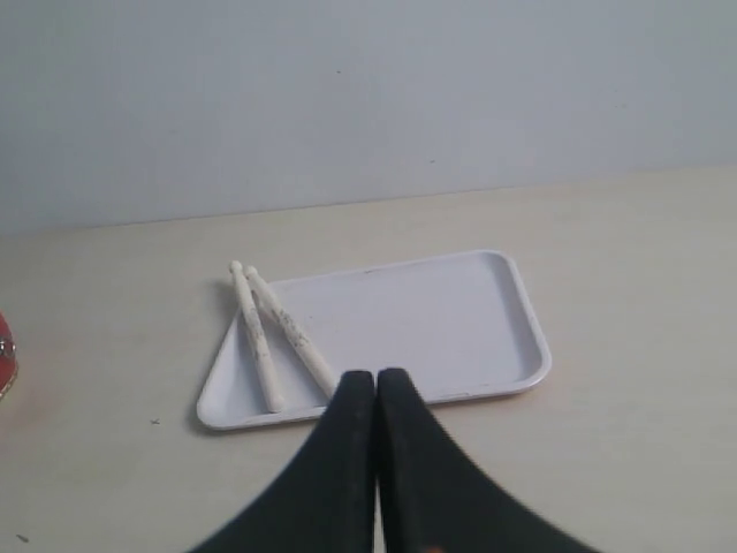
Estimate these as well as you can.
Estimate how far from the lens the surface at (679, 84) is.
I'd estimate 58.2 centimetres.

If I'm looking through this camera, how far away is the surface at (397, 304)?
The surface at (397, 304) sits about 50.6 centimetres away.

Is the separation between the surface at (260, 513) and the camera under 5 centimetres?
No

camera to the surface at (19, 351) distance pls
57.7 centimetres from the camera.

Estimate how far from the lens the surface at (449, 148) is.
The camera is 67.1 centimetres from the surface at (449, 148).

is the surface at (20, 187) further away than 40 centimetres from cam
Yes

